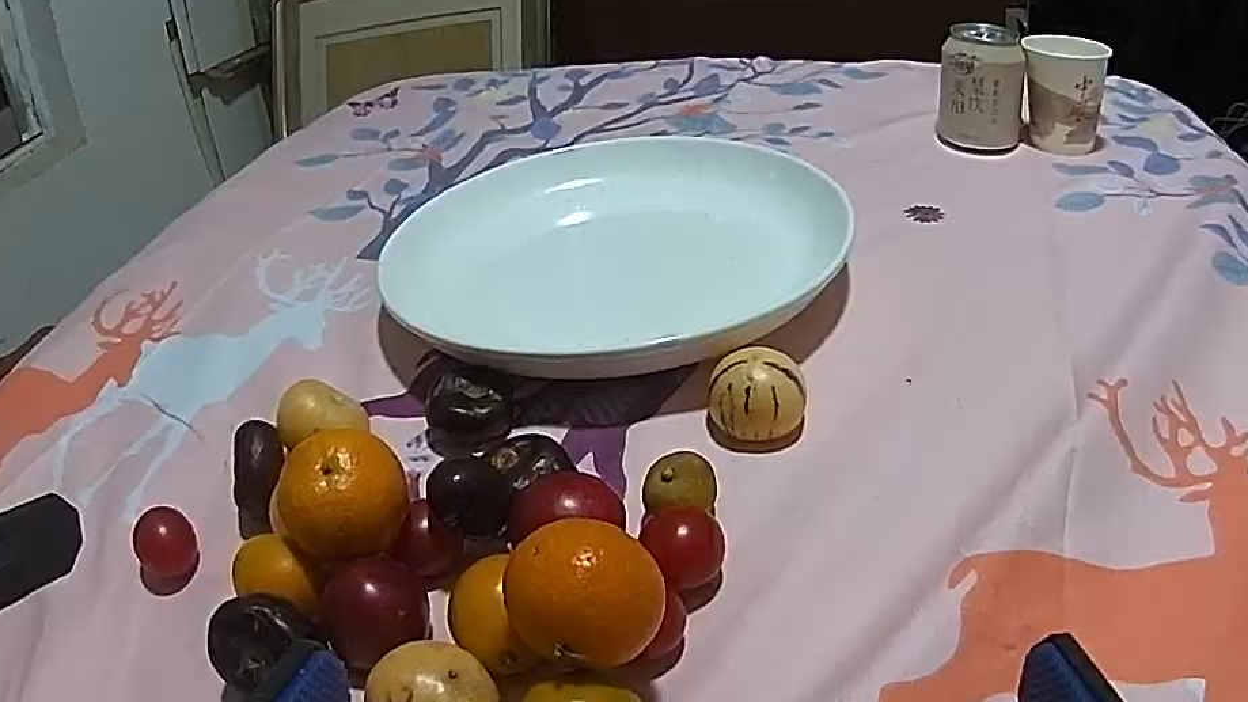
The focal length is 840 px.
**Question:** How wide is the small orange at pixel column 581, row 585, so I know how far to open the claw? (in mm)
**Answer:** 45 mm

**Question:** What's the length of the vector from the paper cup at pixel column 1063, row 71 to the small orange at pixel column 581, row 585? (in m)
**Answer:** 0.535 m

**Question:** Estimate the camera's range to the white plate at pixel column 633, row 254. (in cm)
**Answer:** 47.1 cm

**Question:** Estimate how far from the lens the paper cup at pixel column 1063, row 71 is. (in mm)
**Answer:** 540 mm

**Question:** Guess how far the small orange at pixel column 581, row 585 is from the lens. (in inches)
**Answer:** 8.5 in

